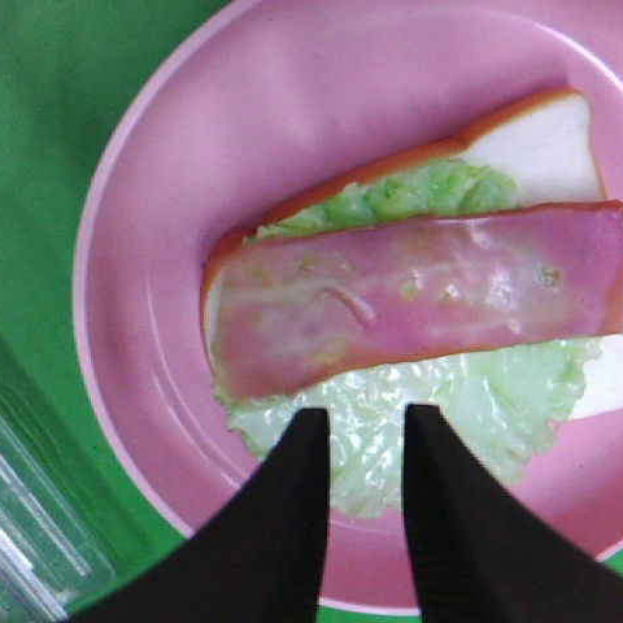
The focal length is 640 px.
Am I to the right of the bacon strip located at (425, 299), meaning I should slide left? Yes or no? No
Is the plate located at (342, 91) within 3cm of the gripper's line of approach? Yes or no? No
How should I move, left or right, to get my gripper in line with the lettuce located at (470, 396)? Right, judging by the image.
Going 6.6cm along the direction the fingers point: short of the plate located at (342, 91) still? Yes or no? Yes
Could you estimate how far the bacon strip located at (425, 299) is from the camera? 18.4cm.
